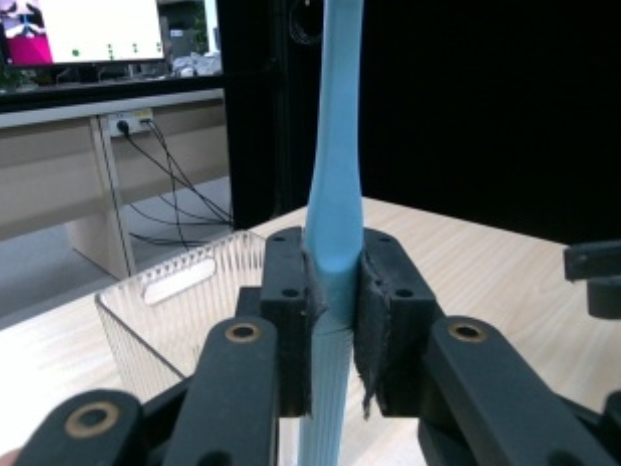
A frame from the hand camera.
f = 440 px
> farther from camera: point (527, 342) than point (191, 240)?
No
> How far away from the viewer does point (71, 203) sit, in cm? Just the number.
145.7
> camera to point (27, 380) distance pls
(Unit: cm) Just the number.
33.1
